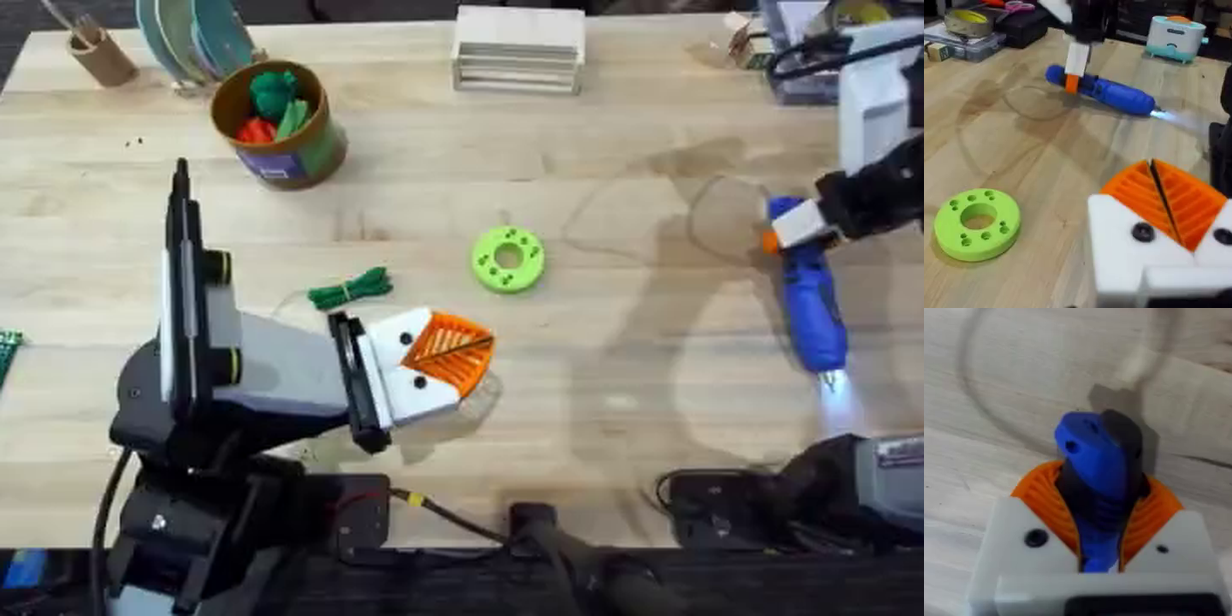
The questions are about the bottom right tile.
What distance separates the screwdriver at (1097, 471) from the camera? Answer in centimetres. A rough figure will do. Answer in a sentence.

The range from the camera to the screwdriver at (1097, 471) is 17cm.

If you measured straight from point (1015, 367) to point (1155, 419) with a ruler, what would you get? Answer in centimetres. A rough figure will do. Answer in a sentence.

A straight line from point (1015, 367) to point (1155, 419) would be 9cm long.

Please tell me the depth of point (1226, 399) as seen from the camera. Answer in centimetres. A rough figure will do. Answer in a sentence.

The depth at point (1226, 399) is 18cm.

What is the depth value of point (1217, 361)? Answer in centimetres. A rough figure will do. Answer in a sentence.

The distance between the lens and point (1217, 361) is 17cm.

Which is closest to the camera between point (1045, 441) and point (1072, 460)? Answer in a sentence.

Comparing point (1045, 441) and point (1072, 460), the smaller distance from the camera belongs to point (1072, 460).

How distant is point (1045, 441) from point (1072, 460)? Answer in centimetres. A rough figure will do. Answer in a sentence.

Measured in 3D, the distance from point (1072, 460) to point (1045, 441) is 5cm.

